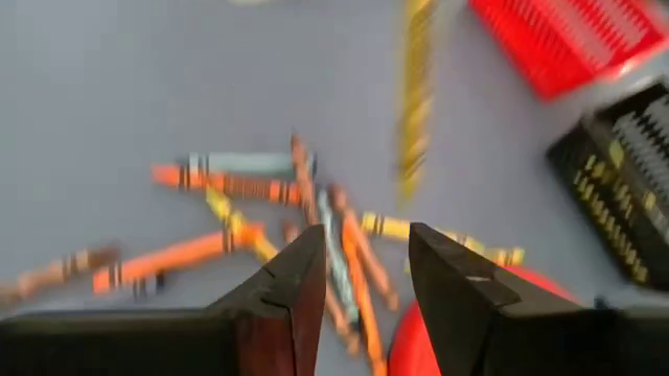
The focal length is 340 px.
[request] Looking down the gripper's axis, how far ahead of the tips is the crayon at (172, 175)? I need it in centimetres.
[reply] 9.8 centimetres
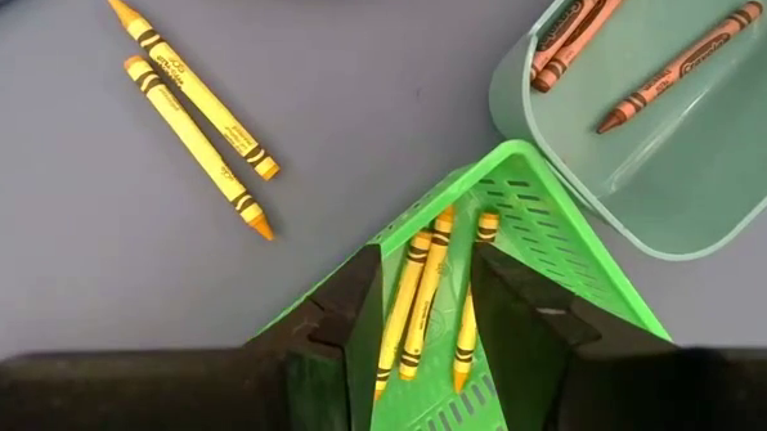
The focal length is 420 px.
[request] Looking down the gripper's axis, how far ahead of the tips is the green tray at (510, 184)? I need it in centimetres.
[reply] 5.9 centimetres
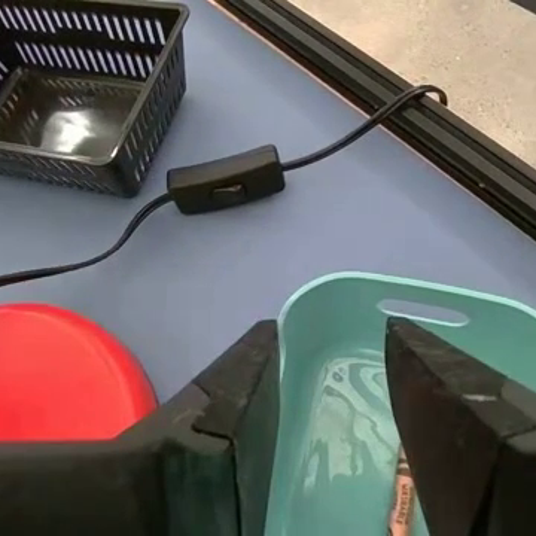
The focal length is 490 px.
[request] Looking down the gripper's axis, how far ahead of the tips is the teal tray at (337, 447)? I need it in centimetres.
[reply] 7.1 centimetres
